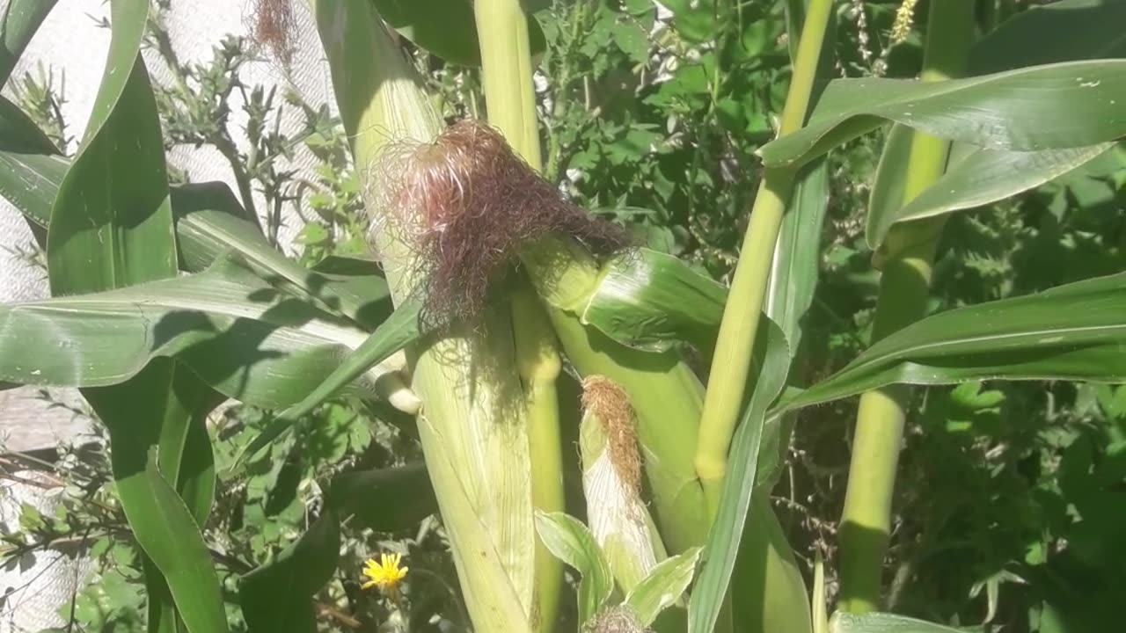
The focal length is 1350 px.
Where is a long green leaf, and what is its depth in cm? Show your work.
Location: (981, 184)
Edges: (868, 222), (1112, 143)
Apparent span = sqrt((1112 - 868)^2 + (222 - 143)^2) = 256 px
Real span: about 13.0 cm
Depth = focal length * real span / apparent span = 1350 * 13.0 / 256 = 68.6 cm
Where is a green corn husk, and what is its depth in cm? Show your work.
Location: (615, 484)
Edges: (597, 376), (635, 585)
Apparent span = sqrt((635 - 597)^2 + (585 - 376)^2) = 212 px
Real span: about 10.4 cm
Depth = focal length * real span / apparent span = 1350 * 10.4 / 212 = 66.2 cm
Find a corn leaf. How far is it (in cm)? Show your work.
Location: (349, 368)
Edges: (245, 454), (421, 308)
Apparent span = sqrt((421 - 245)^2 + (454 - 308)^2) = 229 px
Real span: about 10.9 cm
Depth = focal length * real span / apparent span = 1350 * 10.9 / 229 = 64.3 cm
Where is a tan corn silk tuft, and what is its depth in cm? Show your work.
Location: (615, 427)
Edges: (597, 376), (639, 496)
Apparent span = sqrt((639 - 597)^2 + (496 - 376)^2) = 127 px
Real span: about 6.1 cm
Depth = focal length * real span / apparent span = 1350 * 6.1 / 127 = 64.8 cm
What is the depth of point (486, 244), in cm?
63.3
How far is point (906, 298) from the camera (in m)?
0.725
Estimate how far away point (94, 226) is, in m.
0.699
